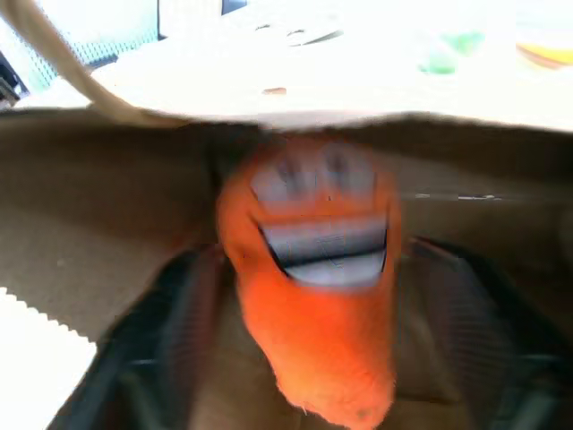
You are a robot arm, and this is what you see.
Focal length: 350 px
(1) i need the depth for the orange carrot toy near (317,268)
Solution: 9 centimeters
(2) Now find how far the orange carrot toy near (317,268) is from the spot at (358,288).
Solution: 1 centimeter
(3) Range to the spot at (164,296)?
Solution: 7 centimeters
